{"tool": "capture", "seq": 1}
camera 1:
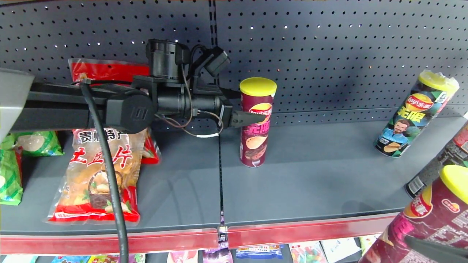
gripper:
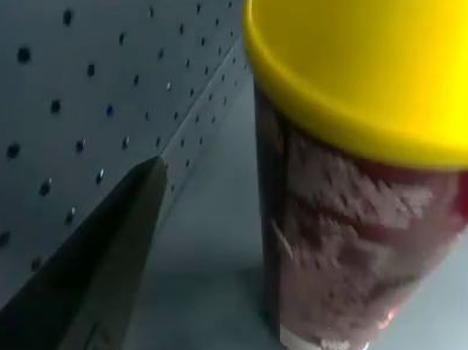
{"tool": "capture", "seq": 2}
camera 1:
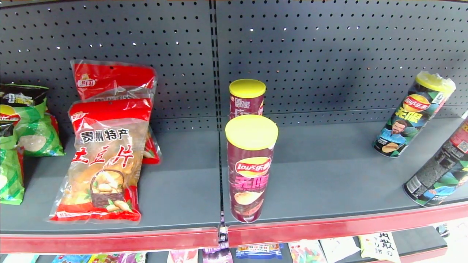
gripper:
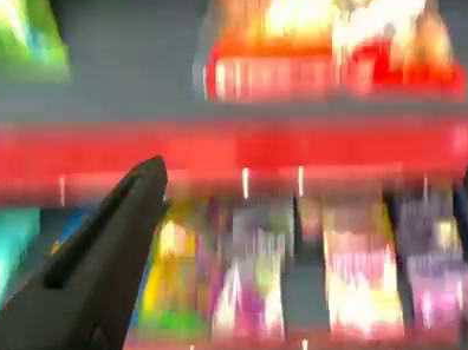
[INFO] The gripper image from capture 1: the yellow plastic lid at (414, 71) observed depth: 2.6 in
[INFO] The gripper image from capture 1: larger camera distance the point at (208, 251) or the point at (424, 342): the point at (208, 251)
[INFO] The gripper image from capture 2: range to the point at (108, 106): 10.4 in
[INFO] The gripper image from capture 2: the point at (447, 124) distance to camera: 9.0 in
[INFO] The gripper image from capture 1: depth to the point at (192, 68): 11.9 in
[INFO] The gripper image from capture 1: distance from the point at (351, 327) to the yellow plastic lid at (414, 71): 4.5 in
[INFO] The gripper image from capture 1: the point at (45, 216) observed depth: 7.7 in
